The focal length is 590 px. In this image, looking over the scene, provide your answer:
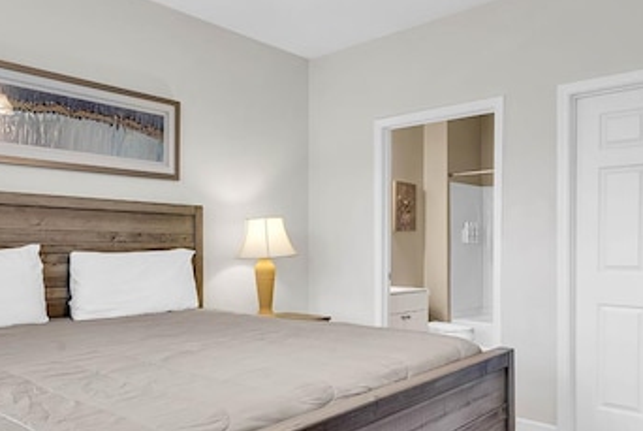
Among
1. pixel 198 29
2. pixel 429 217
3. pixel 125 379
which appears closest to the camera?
pixel 125 379

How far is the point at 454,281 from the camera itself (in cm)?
596

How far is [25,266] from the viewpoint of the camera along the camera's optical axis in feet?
8.76

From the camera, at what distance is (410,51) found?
13.6 ft

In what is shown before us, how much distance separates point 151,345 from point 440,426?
1.05 m

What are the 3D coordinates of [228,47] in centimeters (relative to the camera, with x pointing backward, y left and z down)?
(-415, 66, -116)

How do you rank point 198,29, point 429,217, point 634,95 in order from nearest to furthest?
point 634,95 → point 198,29 → point 429,217

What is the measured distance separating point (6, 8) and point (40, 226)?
113cm

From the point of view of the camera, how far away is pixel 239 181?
4170 millimetres

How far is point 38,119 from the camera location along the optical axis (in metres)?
3.10

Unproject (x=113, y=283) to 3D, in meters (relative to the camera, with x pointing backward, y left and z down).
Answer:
(-3.02, 1.10, 0.36)

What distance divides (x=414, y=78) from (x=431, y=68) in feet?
0.45

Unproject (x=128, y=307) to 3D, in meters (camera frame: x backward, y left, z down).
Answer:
(-3.01, 1.02, 0.49)

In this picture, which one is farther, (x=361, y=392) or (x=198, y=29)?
(x=198, y=29)

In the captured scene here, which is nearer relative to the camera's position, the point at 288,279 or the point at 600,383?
the point at 600,383

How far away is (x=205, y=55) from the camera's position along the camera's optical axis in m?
3.99

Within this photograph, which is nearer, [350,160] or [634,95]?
[634,95]

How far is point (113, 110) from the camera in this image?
3434 mm

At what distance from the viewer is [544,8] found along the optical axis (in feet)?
11.6

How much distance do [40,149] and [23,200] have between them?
12.5 inches

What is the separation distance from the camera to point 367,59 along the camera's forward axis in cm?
441

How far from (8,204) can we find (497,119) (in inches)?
111

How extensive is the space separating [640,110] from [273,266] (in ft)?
7.73
